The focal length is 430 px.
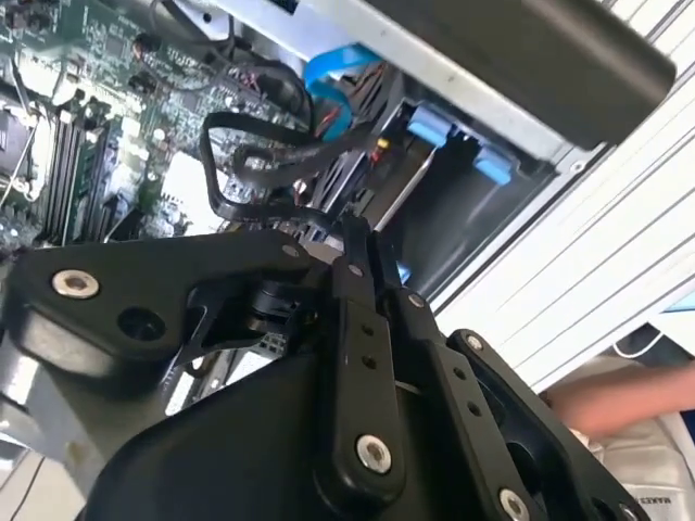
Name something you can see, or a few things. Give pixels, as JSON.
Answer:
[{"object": "black wire", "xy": [272, 161]}]

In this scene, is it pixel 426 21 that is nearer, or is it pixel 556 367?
pixel 426 21

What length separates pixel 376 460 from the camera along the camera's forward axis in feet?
0.212

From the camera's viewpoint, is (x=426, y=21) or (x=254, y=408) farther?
(x=426, y=21)

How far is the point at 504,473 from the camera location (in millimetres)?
72

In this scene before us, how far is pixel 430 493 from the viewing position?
0.071 meters

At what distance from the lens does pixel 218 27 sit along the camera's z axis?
295 millimetres

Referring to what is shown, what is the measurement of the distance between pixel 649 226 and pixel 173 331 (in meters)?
0.413

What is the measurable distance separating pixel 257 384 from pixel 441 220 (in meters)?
0.199

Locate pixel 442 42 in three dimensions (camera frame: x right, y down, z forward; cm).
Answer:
(3.2, -7.2, 14.3)

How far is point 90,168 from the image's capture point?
34.9cm

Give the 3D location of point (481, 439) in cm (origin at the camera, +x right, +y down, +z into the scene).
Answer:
(2.4, 3.2, 7.7)

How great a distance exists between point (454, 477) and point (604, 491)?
0.035m

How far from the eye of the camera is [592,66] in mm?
145

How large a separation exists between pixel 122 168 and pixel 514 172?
0.317m

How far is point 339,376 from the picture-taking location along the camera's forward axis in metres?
0.077

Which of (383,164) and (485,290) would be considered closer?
(383,164)

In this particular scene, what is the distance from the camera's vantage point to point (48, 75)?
0.317m
